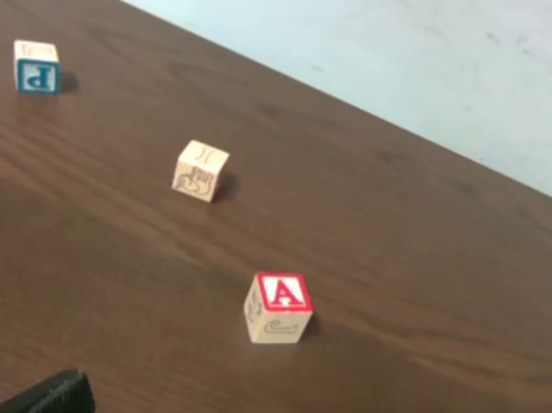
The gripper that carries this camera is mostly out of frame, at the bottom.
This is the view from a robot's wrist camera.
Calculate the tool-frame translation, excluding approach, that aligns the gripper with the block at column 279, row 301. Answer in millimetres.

left: 31 millimetres / down: 88 millimetres

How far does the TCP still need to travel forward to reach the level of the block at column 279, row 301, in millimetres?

about 171 millimetres

